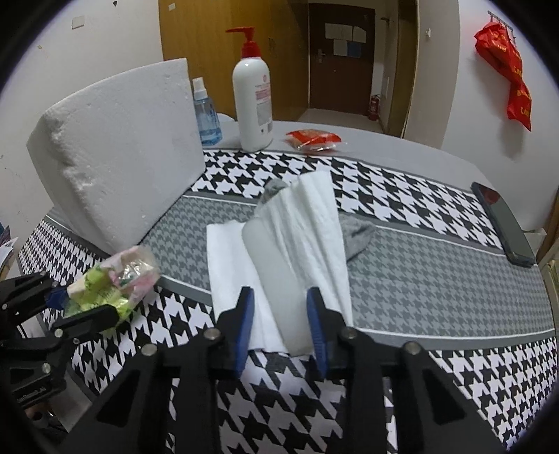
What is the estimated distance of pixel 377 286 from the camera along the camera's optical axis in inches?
5.82

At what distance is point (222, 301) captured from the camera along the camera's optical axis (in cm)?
14.0

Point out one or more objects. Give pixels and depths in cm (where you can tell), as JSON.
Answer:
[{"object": "white pump bottle", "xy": [252, 94], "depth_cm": 24.1}, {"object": "white folded towel", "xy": [280, 251], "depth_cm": 15.1}, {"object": "blue spray bottle", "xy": [206, 115], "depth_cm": 31.4}, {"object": "black phone", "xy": [503, 223]}, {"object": "grey sock", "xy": [355, 235], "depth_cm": 15.9}, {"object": "red packet", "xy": [313, 138], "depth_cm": 28.2}]

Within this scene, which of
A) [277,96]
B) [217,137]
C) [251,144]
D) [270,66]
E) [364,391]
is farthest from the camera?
[277,96]

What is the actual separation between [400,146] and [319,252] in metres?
0.334

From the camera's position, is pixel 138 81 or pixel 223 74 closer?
pixel 138 81

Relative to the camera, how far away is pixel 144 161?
166 millimetres

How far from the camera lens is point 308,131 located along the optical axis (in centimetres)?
30.5

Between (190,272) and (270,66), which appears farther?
(270,66)

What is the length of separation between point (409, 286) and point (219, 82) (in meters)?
1.494

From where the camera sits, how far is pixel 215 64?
0.988 meters

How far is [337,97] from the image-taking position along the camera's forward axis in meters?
2.944

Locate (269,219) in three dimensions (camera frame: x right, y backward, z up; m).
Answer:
(-0.008, -0.164, 0.014)

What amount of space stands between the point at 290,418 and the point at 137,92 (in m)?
0.272

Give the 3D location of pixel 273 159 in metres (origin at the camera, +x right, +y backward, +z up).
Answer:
(-0.009, -0.287, 0.109)

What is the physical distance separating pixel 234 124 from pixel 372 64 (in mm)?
3498

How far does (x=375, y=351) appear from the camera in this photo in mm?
67

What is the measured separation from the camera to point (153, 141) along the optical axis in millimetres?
169
